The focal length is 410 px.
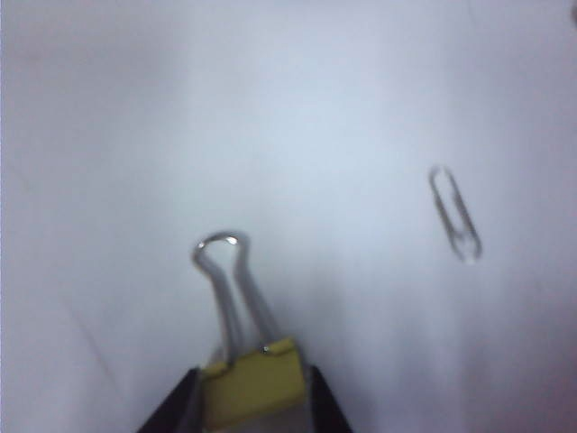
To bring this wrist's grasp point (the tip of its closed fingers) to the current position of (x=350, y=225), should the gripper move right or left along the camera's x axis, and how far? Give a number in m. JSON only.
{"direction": "right", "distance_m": 0.024}

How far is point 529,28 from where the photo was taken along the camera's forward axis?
0.128m

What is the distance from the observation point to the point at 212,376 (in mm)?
101

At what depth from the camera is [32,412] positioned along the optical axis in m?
0.105

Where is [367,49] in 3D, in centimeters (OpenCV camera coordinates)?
(2.2, -5.2, 12.6)

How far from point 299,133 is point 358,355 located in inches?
2.52

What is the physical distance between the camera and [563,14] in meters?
0.129

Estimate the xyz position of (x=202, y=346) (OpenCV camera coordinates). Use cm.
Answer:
(-2.5, 3.4, 10.8)

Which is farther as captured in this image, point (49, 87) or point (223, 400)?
point (49, 87)

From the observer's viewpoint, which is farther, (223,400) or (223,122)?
(223,122)

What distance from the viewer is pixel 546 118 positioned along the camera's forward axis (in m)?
0.122

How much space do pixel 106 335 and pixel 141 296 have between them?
1.3cm

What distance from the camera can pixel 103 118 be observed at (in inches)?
4.73

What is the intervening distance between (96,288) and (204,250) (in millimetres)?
30

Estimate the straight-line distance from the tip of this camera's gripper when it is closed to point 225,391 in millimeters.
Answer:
10

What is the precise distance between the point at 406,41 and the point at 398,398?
103mm

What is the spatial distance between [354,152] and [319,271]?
36 mm

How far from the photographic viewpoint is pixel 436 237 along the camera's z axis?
11.4 cm

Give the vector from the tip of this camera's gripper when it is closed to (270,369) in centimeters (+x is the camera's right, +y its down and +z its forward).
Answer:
(0.3, 0.0, 0.6)

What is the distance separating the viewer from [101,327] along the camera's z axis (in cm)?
10.9

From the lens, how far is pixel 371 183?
0.384ft

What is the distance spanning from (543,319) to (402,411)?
0.045 meters

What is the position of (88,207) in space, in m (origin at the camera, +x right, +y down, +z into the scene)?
(-0.058, -0.003, 0.115)
